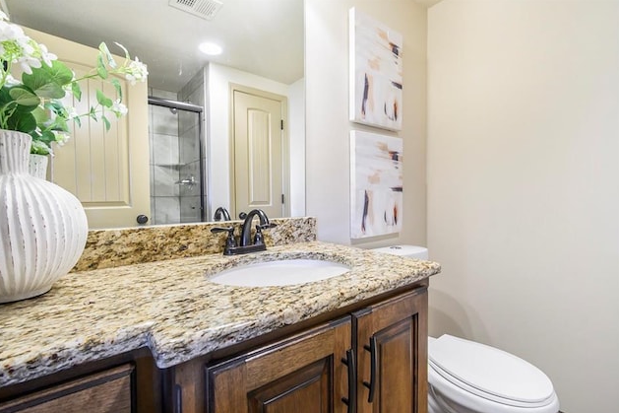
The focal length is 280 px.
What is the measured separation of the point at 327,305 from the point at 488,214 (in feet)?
4.51

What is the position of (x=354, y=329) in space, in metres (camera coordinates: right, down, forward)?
(0.10, 0.27, 0.63)

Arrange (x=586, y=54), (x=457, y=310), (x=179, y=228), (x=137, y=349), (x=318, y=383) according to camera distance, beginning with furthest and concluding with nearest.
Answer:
(x=457, y=310)
(x=586, y=54)
(x=179, y=228)
(x=318, y=383)
(x=137, y=349)

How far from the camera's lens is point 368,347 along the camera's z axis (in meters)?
0.65

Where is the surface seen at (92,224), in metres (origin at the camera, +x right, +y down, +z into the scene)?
(-0.63, 0.05, 0.82)

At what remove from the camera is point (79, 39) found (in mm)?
812

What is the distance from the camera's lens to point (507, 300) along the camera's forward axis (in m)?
1.49

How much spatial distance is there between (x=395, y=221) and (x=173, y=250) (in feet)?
3.69

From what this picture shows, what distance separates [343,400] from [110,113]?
98 centimetres

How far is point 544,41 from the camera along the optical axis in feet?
4.43

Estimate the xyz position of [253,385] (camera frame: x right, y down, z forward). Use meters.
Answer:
(-0.10, 0.30, 0.48)

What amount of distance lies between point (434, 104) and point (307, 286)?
1597 mm

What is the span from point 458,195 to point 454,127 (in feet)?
1.32

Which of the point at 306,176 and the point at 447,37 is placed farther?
the point at 447,37

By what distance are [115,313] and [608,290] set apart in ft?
5.79

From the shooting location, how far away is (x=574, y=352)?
129cm

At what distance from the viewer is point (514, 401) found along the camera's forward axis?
91 centimetres

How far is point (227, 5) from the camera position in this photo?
1.07m

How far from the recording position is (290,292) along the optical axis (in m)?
0.59

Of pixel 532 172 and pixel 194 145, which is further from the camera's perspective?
pixel 532 172

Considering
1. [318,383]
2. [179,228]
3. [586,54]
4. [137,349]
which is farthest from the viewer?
[586,54]

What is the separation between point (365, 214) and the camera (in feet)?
4.70

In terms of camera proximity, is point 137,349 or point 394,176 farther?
point 394,176
